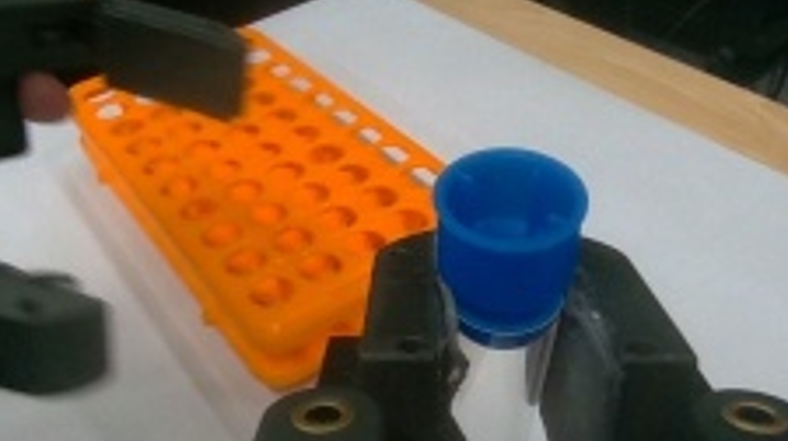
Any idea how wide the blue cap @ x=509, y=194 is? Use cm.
1.3 cm
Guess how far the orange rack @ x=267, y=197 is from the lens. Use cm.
34.8 cm
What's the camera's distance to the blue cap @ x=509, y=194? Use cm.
7.5 cm
